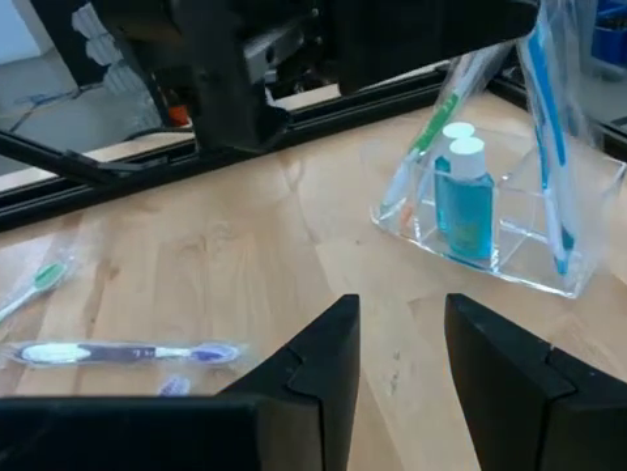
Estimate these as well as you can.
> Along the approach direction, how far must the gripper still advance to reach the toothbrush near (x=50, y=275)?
Something like 24.3 centimeters.
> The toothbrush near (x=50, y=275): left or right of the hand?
From what I can see, left.
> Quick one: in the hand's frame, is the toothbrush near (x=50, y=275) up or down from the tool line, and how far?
Go 10.8 centimeters down.
